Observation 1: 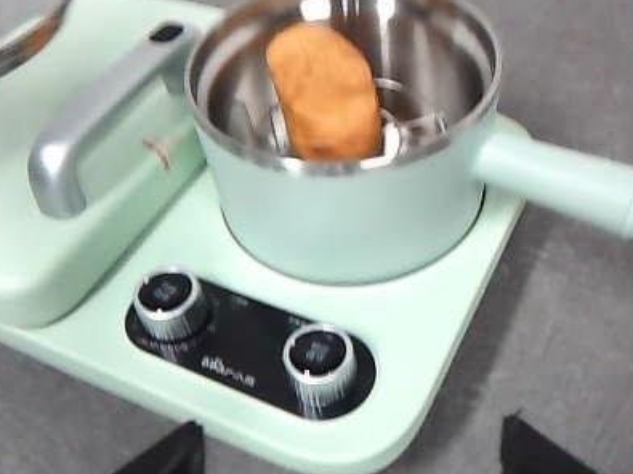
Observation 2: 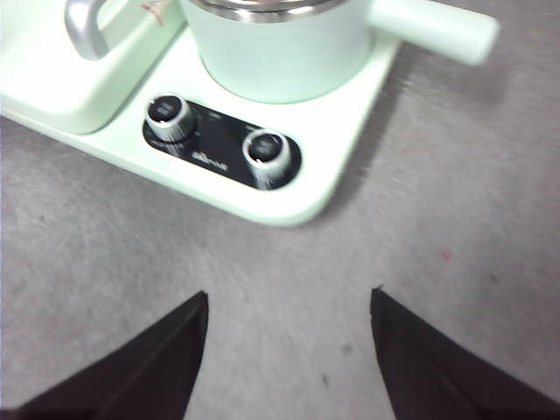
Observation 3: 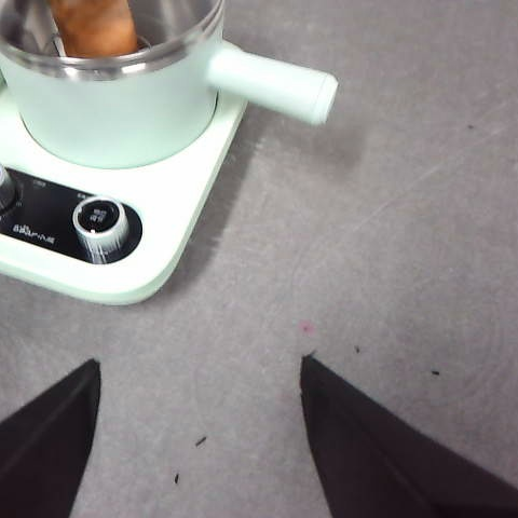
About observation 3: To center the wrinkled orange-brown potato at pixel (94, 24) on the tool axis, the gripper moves 65 mm left and 98 mm up.
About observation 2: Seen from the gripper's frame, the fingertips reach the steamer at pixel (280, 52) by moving 5 mm left, 74 mm up and 185 mm forward.
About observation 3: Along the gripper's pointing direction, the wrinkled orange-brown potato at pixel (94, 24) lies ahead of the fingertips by 237 mm.
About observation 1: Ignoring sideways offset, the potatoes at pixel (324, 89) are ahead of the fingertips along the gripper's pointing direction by 257 mm.
